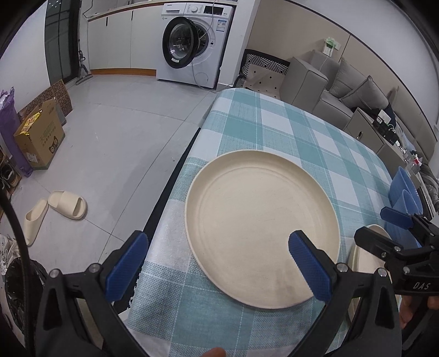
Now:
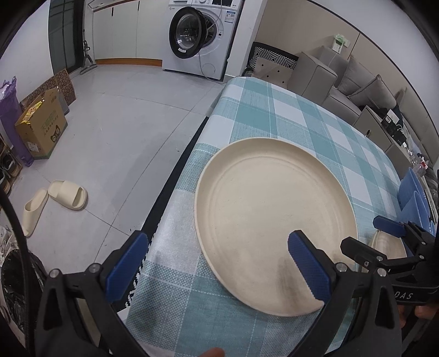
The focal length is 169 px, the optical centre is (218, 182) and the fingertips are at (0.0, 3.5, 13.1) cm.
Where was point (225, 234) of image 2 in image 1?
[213, 237]
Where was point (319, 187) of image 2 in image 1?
[302, 192]
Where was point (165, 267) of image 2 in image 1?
[161, 266]
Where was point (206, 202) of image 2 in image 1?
[195, 210]
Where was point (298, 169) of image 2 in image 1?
[282, 176]
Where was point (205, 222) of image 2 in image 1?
[195, 227]
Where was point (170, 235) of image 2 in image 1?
[165, 238]
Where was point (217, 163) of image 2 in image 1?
[205, 175]
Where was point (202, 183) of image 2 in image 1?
[191, 193]
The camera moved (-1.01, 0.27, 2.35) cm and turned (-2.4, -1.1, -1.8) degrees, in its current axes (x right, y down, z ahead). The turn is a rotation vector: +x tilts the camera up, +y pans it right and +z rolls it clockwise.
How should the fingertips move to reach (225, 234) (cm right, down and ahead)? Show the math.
Match in image 1: (213, 237)
Lens distortion: too large to triangulate
Depth by eye ≈ 14.6 cm
Right of the camera = (x - centre x) × depth / focal length = (225 - 218) × 14.6 / 169 = 0.6 cm
Down from the camera = (y - centre y) × depth / focal length = (234 - 182) × 14.6 / 169 = 4.5 cm
Offset = (right, down, depth) - fingertips = (0.6, 4.5, 14.6) - (0.0, 3.5, 13.1) = (0.6, 1.0, 1.5) cm
Between the fingers? maybe
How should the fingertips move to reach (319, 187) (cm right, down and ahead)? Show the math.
Match in image 1: (302, 192)
Lens distortion: too large to triangulate
Depth by eye ≈ 20.0 cm
Right of the camera ≈ 13.8 cm
Down from the camera ≈ 0.6 cm
Offset = (right, down, depth) - fingertips = (13.8, 0.6, 20.0) - (0.0, 3.5, 13.1) = (13.8, -2.9, 6.9) cm
Between the fingers? no
